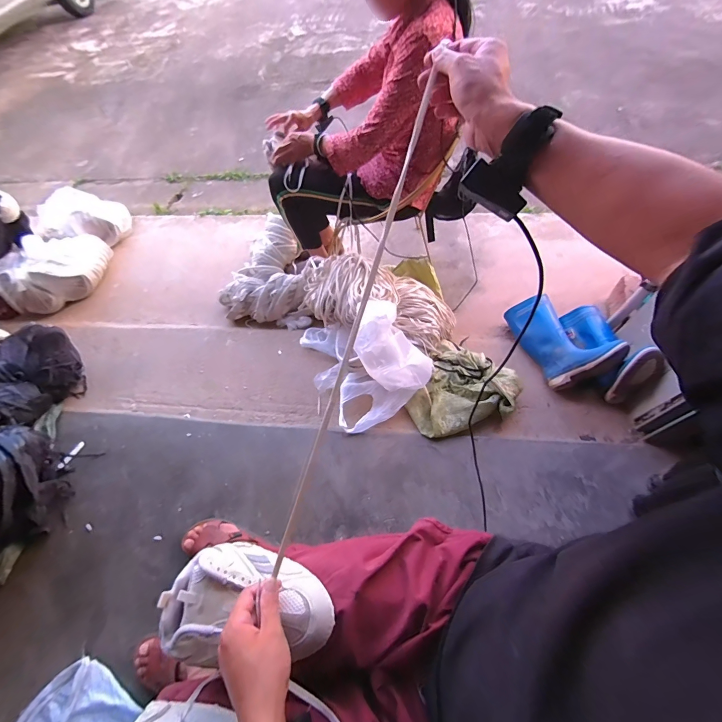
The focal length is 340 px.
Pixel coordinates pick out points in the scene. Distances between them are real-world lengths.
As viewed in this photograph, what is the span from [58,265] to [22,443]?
2.668 ft

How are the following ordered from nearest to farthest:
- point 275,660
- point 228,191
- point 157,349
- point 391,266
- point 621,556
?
point 621,556, point 275,660, point 157,349, point 391,266, point 228,191

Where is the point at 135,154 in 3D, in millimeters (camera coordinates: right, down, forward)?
(-1391, -1273, 2101)

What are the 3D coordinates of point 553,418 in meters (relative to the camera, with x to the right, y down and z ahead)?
(0.567, 0.169, 1.001)

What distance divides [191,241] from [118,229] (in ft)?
1.036

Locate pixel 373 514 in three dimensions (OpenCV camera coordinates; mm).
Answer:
(32, 403, 893)

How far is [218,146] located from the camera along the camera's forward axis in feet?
6.870

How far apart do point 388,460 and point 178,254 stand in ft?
4.468

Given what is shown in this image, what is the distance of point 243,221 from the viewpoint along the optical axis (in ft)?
5.407

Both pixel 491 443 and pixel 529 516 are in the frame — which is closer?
pixel 529 516

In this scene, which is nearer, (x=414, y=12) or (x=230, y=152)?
(x=414, y=12)

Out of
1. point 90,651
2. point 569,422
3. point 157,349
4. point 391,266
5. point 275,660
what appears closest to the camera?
point 275,660

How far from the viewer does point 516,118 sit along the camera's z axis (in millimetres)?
330

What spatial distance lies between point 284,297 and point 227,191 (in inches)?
41.92

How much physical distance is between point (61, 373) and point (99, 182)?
150.0cm

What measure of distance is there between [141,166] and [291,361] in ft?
5.877

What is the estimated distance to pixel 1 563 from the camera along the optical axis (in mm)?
822

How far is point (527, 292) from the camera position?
140.0 cm

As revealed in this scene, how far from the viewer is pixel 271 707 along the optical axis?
0.314 metres

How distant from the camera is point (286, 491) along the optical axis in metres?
0.939

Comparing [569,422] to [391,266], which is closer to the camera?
[569,422]

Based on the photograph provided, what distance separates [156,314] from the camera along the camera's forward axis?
1.361 meters

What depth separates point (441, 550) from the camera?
1.569 ft
